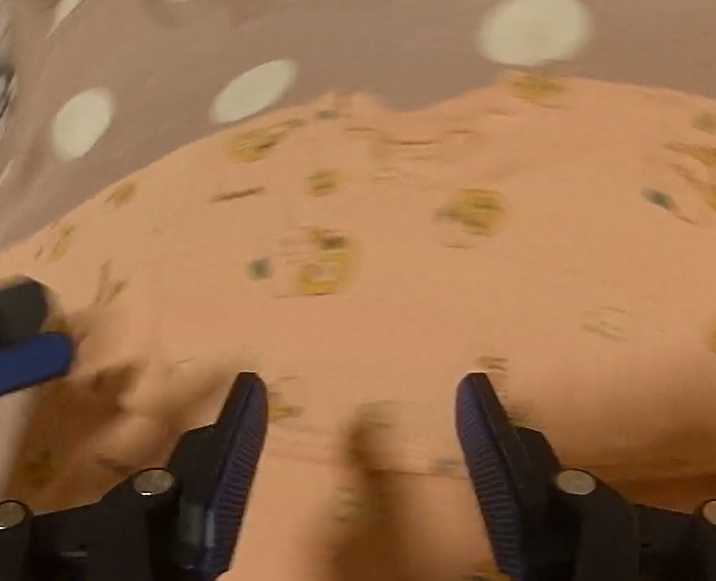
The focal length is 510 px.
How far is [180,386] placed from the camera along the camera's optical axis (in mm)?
210

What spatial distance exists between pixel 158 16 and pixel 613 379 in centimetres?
45.1

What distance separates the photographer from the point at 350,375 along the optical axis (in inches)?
7.17

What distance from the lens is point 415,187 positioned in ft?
0.726

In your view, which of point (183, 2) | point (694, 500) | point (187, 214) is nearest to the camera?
point (694, 500)

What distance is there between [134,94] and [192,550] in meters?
0.420

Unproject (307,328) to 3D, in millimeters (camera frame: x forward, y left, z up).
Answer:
(203, 20, -15)

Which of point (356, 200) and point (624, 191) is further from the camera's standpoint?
point (356, 200)

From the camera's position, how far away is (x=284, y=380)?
0.193 meters

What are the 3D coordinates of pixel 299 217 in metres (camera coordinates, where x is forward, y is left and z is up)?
(0.244, 0.028, 0.035)

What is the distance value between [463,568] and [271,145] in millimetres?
242

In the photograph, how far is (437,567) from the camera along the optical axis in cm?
13.4

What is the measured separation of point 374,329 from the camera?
7.40 inches

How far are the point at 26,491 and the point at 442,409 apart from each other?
8.28 inches

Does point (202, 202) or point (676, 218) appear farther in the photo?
point (202, 202)

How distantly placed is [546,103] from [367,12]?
0.556ft

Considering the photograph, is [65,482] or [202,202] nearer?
[65,482]

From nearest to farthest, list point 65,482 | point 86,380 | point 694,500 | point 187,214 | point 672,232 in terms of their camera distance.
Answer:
point 694,500, point 672,232, point 65,482, point 86,380, point 187,214

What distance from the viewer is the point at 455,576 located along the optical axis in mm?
131

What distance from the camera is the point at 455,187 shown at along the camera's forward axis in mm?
209

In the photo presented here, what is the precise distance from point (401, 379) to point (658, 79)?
189mm

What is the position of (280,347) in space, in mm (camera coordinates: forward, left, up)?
(204, 31, -23)

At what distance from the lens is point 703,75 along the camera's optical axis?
193mm
